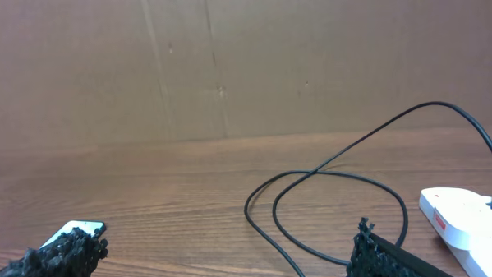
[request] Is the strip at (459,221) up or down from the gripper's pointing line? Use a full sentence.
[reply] To aim directly at the strip at (459,221), the end effector must shift, in its own frame, down.
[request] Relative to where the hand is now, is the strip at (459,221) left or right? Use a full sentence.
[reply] To reach the strip at (459,221), the hand has to go right.
